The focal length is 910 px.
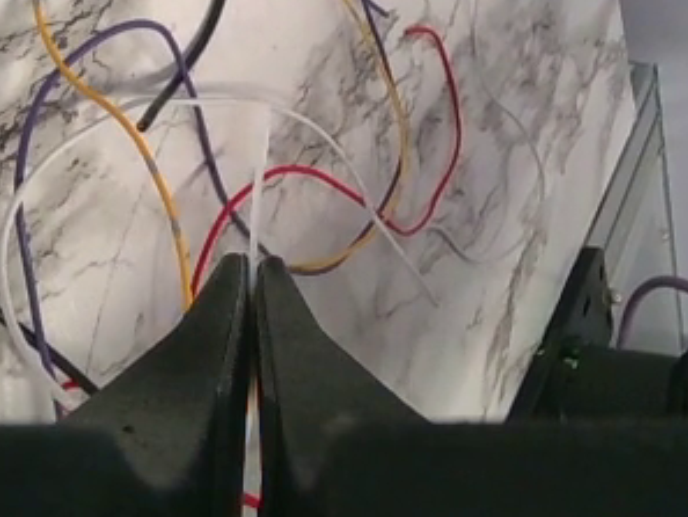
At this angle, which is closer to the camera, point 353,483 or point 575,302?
point 353,483

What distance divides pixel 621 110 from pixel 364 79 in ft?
1.164

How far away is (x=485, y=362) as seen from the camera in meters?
0.431

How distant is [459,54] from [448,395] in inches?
5.72

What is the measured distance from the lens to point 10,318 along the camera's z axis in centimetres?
19.1

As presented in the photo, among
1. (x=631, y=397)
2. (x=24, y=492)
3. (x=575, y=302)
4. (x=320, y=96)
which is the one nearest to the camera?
(x=24, y=492)

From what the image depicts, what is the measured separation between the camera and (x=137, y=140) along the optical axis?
0.220 metres

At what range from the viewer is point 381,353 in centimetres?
34.2

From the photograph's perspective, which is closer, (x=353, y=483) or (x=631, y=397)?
(x=353, y=483)

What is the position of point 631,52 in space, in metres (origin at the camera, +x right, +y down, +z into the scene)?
(0.223, -0.162, 0.715)

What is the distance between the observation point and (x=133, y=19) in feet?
0.711

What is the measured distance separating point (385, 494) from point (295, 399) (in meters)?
0.055

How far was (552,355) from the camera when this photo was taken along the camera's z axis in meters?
0.495

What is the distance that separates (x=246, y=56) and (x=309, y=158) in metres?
0.045

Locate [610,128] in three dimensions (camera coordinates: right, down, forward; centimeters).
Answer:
(17.1, -8.5, 59.7)

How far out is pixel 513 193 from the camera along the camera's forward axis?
0.453m

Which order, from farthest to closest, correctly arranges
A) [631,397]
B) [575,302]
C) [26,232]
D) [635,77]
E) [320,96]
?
[635,77] → [575,302] → [631,397] → [320,96] → [26,232]

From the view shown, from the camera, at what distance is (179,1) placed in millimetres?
231

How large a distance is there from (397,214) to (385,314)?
3.7cm

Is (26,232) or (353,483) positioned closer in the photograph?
(353,483)

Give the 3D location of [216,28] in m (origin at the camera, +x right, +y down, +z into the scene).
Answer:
(-0.035, -0.064, 0.246)

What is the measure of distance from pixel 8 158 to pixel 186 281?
0.223ft

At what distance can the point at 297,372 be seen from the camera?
0.314 ft
